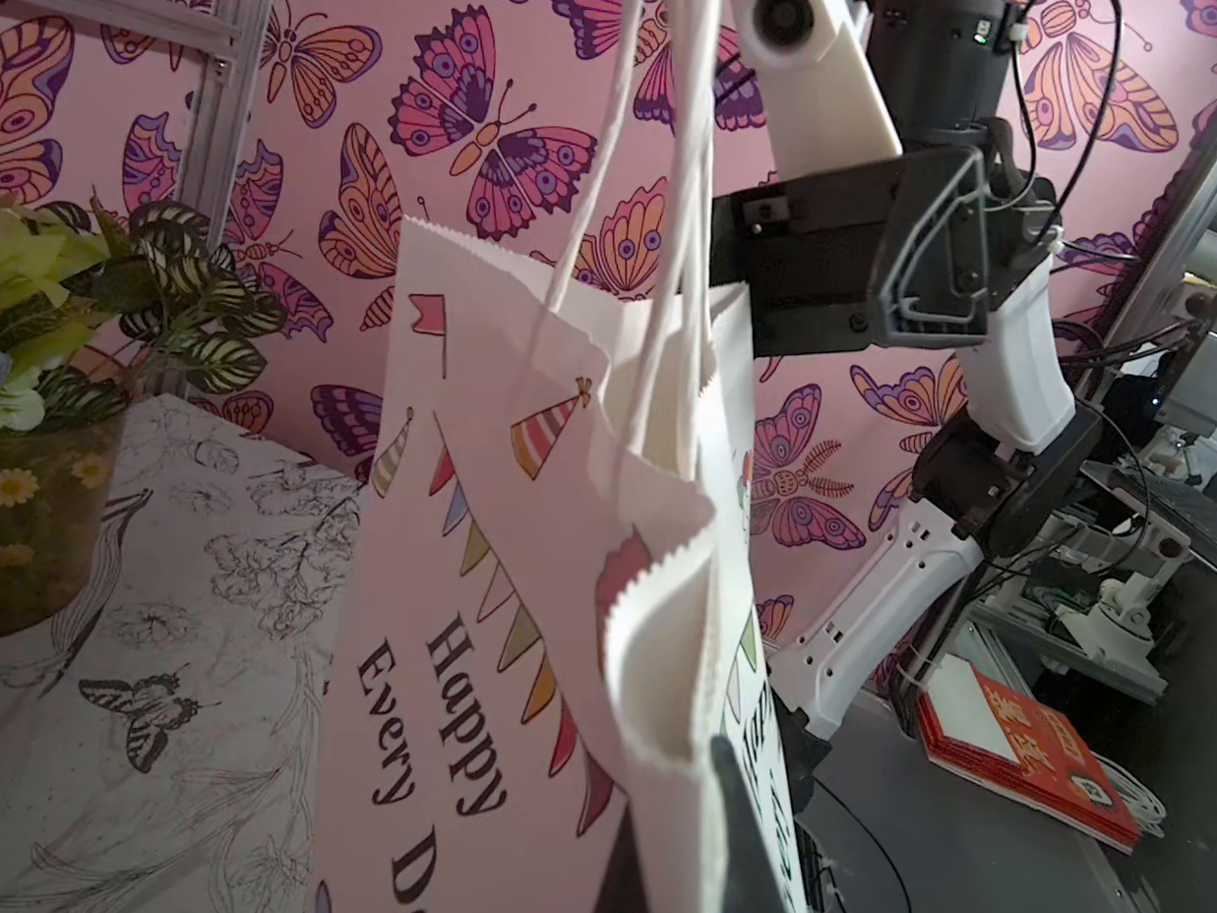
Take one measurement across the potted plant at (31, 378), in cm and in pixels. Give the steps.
Physical size: about 29.6 cm
Opposite edges: (31, 208), (31, 624)
Size in pixels = 624 - 208 = 416 px
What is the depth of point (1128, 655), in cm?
117.9
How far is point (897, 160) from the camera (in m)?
0.234
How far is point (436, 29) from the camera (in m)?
0.698
